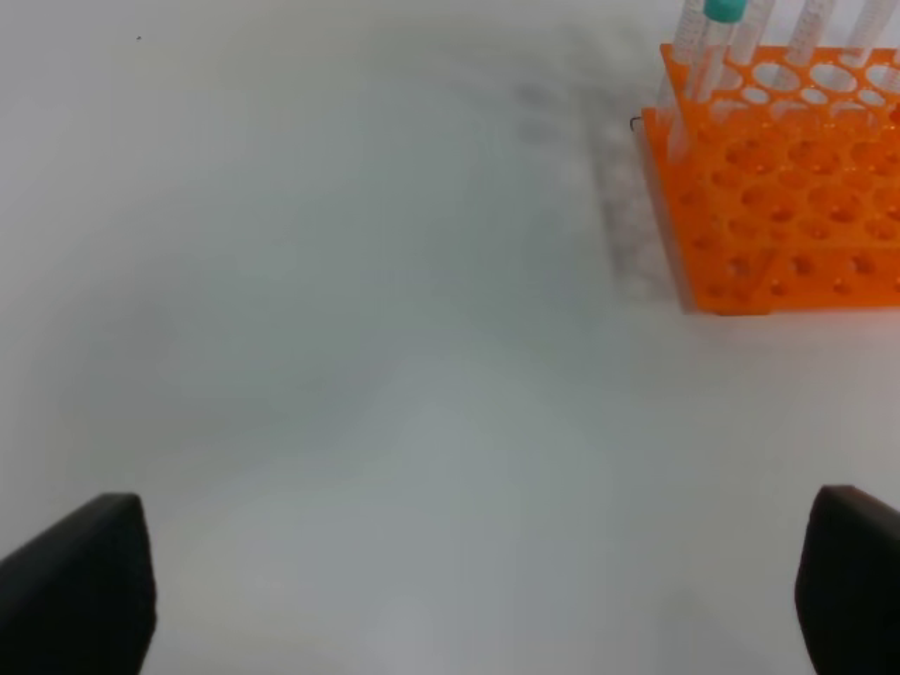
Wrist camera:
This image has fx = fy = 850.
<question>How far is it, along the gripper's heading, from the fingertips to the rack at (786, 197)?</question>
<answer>approximately 36.3 centimeters</answer>
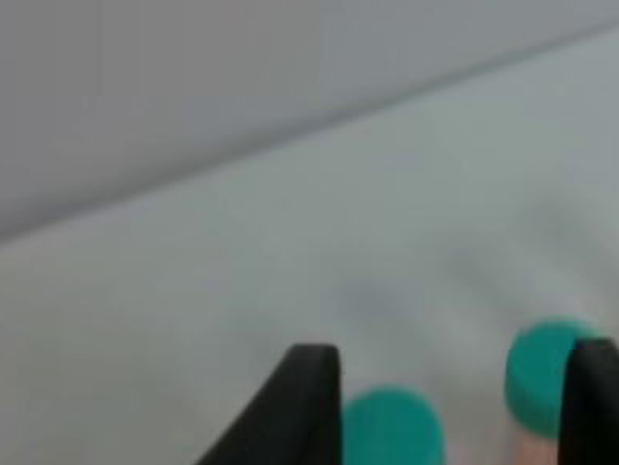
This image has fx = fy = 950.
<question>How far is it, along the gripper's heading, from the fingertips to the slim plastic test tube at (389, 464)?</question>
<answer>approximately 4.3 centimeters</answer>
